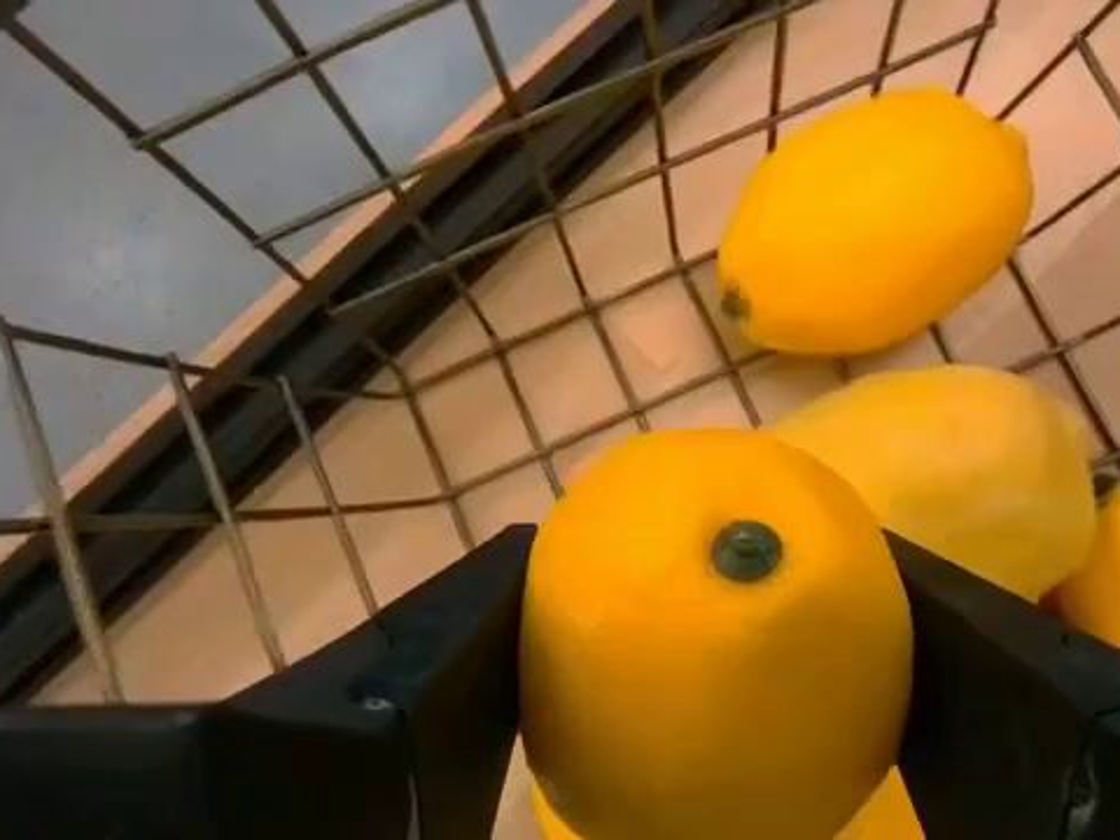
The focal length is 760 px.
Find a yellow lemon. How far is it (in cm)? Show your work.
Location: (950, 442)
Edge pixels: (839, 392), (1093, 525)
Apparent span = √((1093 − 839)² + (525 − 392)²) = 287 px
Actual span ≈ 5.3 cm
Depth = focal length × actual span ÷ apparent span = 760 × 5.3 ÷ 287 = 14.0 cm
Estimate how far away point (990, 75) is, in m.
0.21
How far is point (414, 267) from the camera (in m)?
0.20
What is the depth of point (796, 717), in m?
0.07
